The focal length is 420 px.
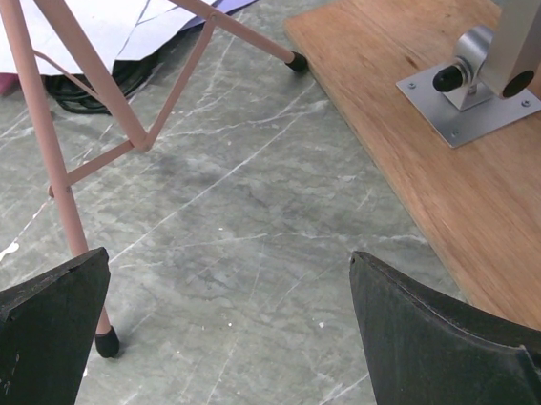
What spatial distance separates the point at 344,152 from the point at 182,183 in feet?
0.576

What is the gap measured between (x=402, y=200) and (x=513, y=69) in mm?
136

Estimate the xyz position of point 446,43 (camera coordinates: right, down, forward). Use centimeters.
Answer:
(19.4, -17.7, 47.4)

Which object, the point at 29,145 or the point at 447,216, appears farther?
the point at 29,145

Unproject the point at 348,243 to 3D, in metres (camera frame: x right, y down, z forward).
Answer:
(0.071, 0.038, 0.384)

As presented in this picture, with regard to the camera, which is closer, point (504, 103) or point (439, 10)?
point (504, 103)

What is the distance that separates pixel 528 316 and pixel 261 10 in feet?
1.587

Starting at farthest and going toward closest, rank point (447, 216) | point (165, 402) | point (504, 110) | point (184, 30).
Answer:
1. point (184, 30)
2. point (504, 110)
3. point (447, 216)
4. point (165, 402)

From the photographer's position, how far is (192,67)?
425 millimetres

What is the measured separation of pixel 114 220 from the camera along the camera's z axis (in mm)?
436

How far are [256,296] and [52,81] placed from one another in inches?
17.32

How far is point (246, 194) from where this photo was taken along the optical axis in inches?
16.83

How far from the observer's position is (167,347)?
35.8 cm

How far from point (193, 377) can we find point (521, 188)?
32.7cm

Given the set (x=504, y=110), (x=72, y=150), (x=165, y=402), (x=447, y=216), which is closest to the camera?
(x=165, y=402)

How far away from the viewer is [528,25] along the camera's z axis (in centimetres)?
30.5

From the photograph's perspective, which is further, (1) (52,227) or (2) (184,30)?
(2) (184,30)

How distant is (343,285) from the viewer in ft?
1.197

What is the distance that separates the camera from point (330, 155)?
436 mm

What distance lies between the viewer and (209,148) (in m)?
0.467

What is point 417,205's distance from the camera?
1.250ft

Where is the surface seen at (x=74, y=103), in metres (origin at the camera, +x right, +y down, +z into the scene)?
(-0.263, -0.133, 0.540)

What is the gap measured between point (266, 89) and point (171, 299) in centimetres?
27.1
